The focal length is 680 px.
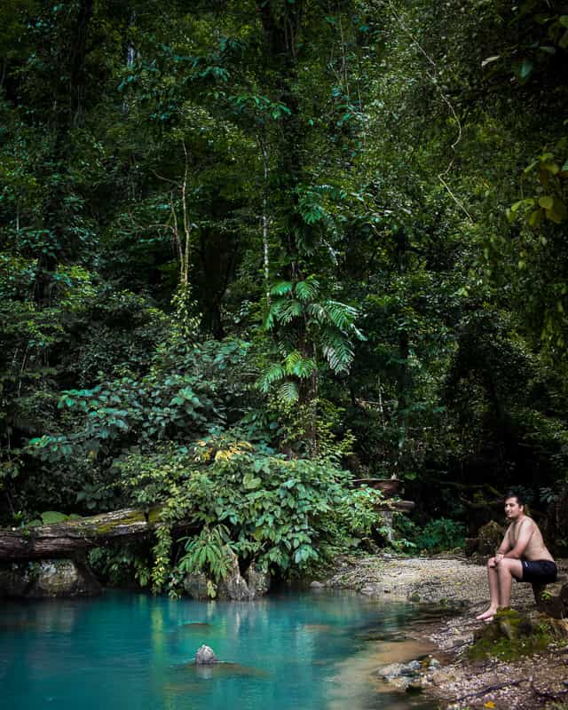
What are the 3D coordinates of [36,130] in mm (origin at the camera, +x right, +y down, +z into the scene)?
(-4886, -4430, 13492)

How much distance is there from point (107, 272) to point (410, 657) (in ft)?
44.0

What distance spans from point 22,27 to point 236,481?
13.5 meters

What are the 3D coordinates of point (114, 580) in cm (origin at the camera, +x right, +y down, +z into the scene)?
(-250, 332, 1002)

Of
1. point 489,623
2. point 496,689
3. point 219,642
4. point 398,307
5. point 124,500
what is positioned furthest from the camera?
point 398,307

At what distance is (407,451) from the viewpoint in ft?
46.6

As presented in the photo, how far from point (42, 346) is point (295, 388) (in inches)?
184

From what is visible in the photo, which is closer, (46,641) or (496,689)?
(496,689)

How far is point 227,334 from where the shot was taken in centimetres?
1642

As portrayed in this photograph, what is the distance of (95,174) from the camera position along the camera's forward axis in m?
16.4

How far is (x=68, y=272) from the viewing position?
11375 mm

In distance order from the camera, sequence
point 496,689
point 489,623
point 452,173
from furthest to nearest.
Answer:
1. point 452,173
2. point 489,623
3. point 496,689

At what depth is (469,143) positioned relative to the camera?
6.12m

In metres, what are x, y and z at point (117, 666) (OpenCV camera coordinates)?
(-1.41, 2.64, 5.79)

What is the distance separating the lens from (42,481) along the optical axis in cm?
1057

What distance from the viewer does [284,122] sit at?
436 inches

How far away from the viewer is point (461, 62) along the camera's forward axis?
18.7 feet

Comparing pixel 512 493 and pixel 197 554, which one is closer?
pixel 512 493

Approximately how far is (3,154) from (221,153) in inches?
186

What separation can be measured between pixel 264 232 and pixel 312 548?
635 centimetres

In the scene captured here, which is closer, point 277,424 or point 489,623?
point 489,623

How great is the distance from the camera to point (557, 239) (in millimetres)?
5156

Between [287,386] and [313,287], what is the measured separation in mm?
1610
